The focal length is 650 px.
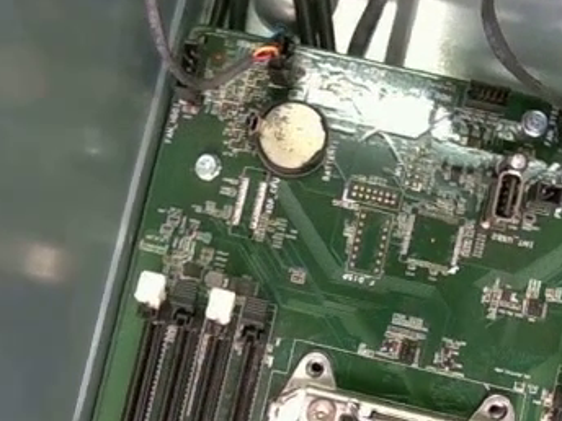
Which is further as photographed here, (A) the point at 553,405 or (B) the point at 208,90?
(B) the point at 208,90

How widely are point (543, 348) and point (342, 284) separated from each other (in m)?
0.063

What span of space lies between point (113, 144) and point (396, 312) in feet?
0.307

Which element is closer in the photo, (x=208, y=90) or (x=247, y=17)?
(x=208, y=90)

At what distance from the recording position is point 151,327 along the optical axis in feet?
0.632

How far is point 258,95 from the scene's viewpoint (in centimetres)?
20.7

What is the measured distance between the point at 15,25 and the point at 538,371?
161 millimetres

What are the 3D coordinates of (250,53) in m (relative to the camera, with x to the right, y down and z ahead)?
(-0.008, -0.044, 0.190)

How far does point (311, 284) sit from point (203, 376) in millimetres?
42

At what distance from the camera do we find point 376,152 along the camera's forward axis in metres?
0.200

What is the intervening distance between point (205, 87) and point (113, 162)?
3.4cm

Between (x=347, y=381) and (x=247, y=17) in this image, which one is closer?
(x=347, y=381)

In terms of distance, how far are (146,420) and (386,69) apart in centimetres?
13.0

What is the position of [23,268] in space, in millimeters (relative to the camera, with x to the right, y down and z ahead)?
(-57, 13, 147)

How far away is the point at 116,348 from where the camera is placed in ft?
0.642

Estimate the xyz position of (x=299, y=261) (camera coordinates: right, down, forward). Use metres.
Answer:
(0.006, 0.016, 0.197)

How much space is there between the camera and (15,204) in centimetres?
13.9

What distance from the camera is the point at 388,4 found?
224mm

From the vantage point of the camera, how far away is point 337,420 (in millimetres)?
182

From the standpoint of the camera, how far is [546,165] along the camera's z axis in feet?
0.639

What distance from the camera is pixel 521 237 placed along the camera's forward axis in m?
0.192

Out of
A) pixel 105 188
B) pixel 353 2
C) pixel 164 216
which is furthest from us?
pixel 353 2

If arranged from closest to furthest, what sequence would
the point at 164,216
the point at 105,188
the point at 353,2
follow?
the point at 105,188 → the point at 164,216 → the point at 353,2
